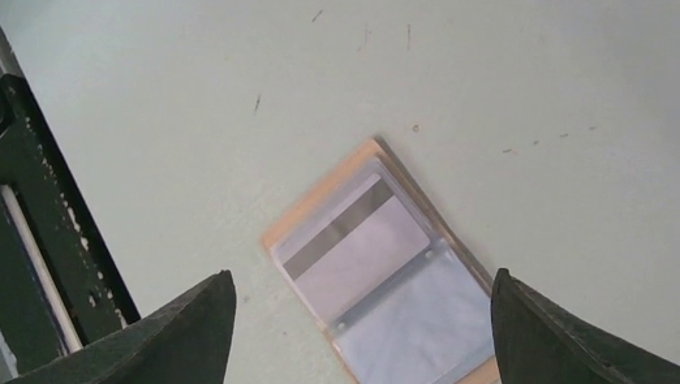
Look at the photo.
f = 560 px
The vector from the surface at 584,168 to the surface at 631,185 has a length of 2.5 cm.
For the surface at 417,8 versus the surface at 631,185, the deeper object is the surface at 417,8.
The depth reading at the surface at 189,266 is 40.6 cm.
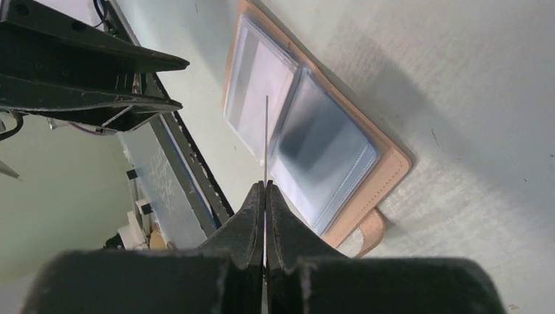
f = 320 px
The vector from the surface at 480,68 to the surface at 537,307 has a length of 9.5 cm.
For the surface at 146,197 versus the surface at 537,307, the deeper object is the surface at 146,197.
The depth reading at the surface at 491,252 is 13.2 cm.
